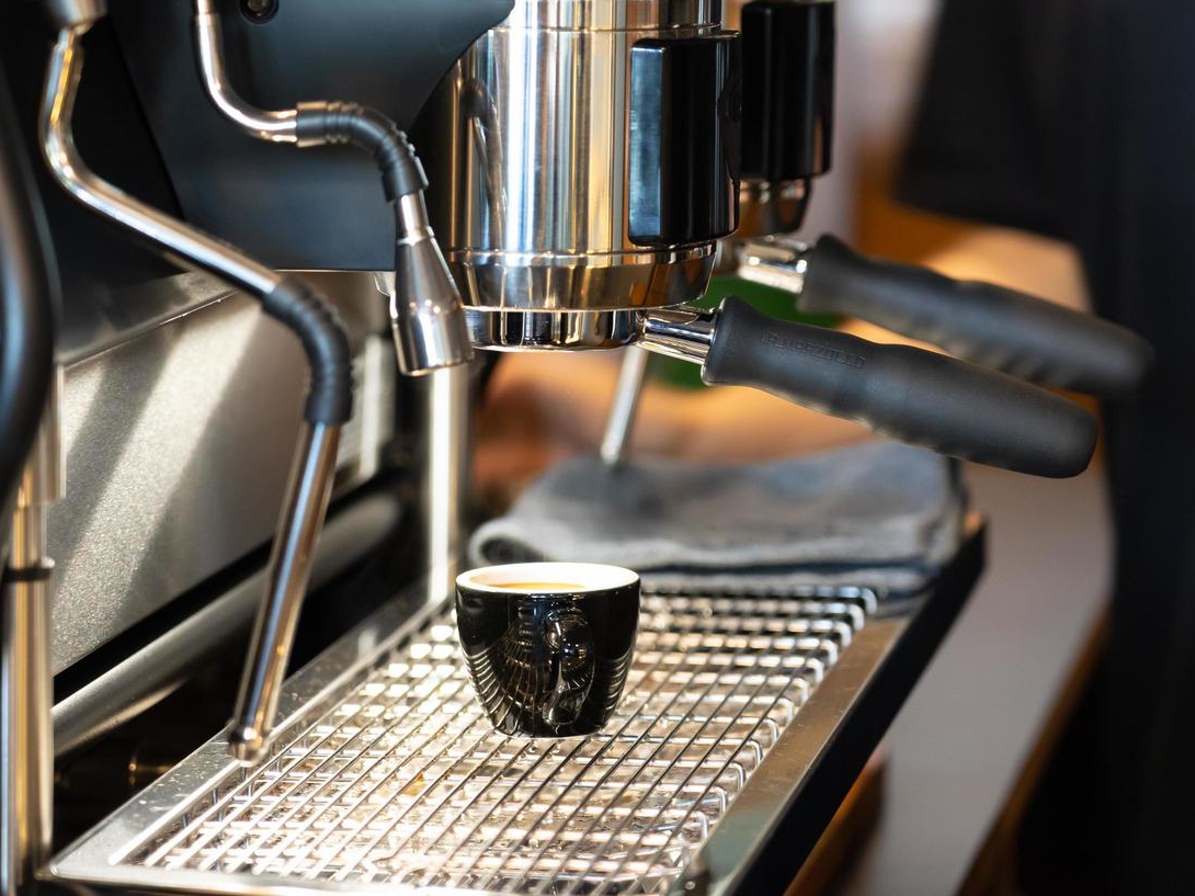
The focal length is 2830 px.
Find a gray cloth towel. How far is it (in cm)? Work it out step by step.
Pixel: (741, 519)
Edge pixels: (470, 539), (959, 514)
Size in the image = sqrt((959 - 470)^2 + (539 - 514)^2) = 490 px
True size ≈ 22.2 cm
Depth = focal length * true size / size in the image = 2830 * 22.2 / 490 = 128.2 cm
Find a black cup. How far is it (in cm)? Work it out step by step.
Pixel: (548, 644)
Edge pixels: (464, 573), (619, 703)
Size in the image = sqrt((619 - 464)^2 + (703 - 573)^2) = 202 px
True size ≈ 6.9 cm
Depth = focal length * true size / size in the image = 2830 * 6.9 / 202 = 96.7 cm
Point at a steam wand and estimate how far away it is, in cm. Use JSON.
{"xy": [287, 302], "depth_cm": 79.0}
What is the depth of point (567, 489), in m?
1.335
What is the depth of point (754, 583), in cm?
118.1
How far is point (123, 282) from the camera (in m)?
0.965
